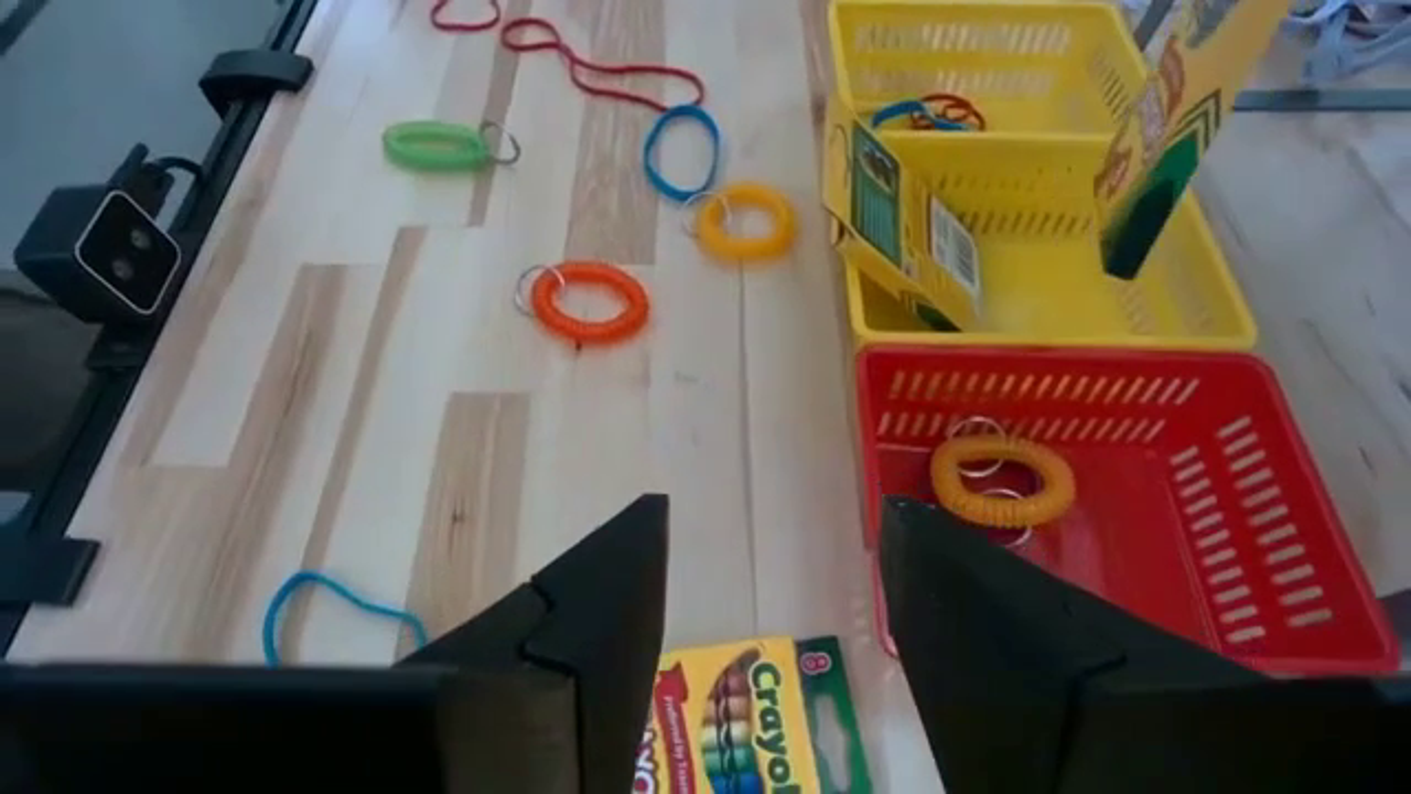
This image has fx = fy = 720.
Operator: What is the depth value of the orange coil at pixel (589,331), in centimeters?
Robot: 32.8 centimeters from the camera.
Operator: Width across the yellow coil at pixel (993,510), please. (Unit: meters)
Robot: My estimate is 0.053 meters.
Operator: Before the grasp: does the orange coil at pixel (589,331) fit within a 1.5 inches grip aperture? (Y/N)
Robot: N
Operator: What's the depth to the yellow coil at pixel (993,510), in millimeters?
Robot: Looks like 255 millimeters.
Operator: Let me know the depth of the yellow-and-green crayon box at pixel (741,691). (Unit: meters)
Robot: It's 0.246 meters away.
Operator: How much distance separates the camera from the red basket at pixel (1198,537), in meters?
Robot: I'd estimate 0.277 meters.
